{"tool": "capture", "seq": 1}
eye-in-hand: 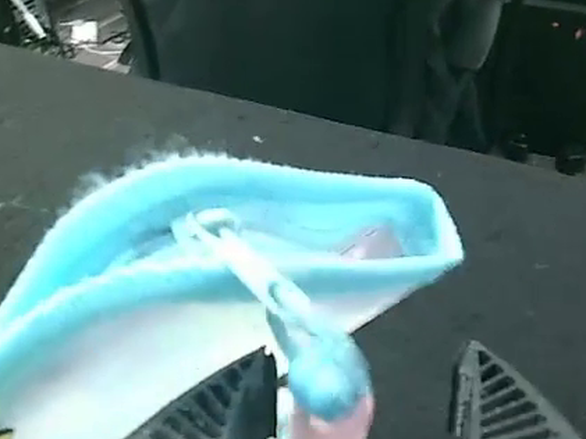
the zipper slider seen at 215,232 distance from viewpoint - 0.145 m
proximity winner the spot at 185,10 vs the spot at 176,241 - the spot at 176,241
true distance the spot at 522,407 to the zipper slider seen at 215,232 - 0.076 m
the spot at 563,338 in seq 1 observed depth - 0.317 m
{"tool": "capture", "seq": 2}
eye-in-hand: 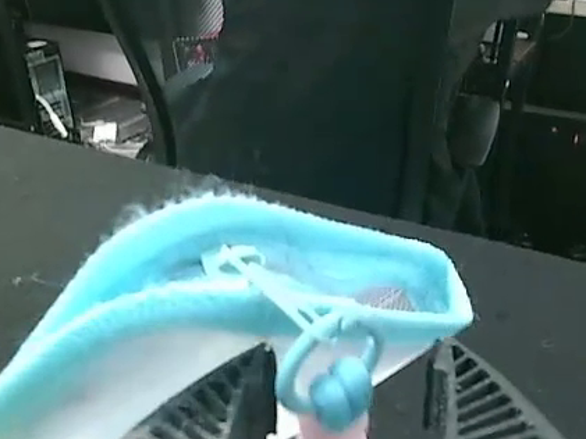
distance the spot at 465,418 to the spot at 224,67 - 0.677 m
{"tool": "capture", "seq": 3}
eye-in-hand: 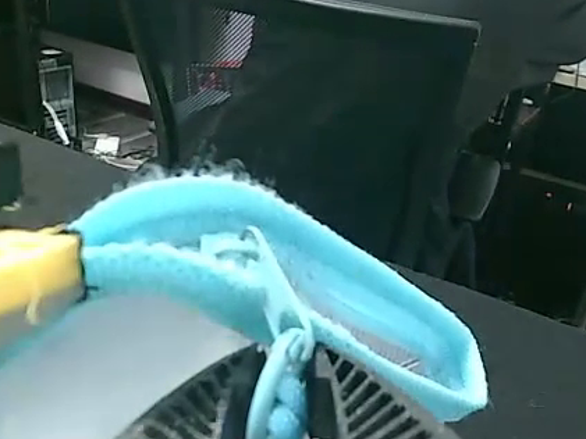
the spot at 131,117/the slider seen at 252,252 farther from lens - the spot at 131,117
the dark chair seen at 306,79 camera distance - 0.695 m
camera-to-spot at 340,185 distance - 0.739 m
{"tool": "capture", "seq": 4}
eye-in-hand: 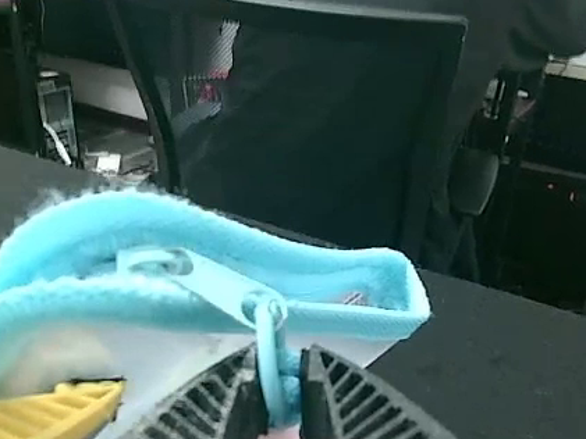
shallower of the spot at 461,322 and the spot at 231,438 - the spot at 231,438
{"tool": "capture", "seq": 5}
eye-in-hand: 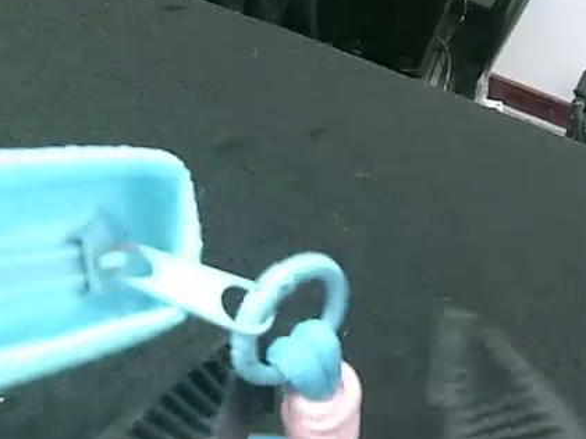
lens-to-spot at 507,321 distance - 0.283 m
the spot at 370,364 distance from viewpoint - 0.254 m
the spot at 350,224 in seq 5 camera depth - 0.302 m
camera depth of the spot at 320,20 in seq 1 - 0.669 m
